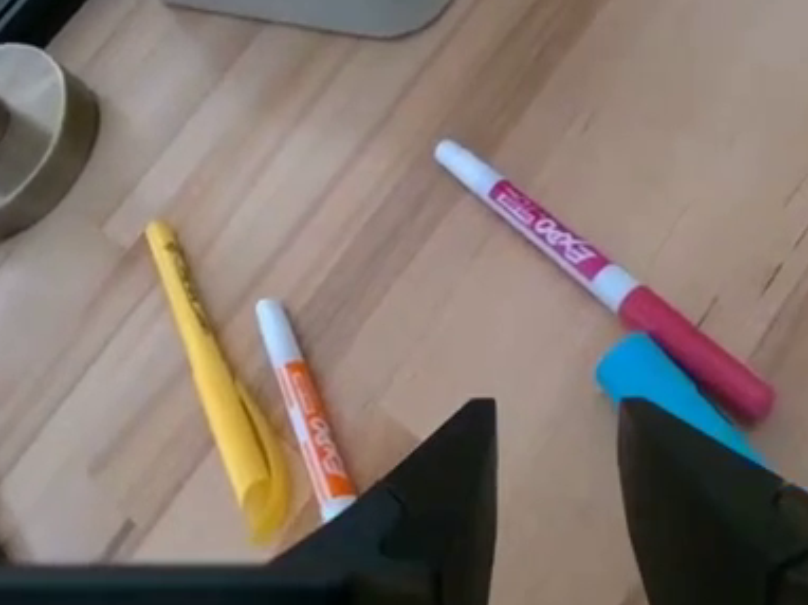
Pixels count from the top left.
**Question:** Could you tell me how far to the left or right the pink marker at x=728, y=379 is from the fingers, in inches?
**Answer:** 1.9 inches right

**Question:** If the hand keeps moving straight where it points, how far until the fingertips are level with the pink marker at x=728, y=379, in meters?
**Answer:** 0.062 meters

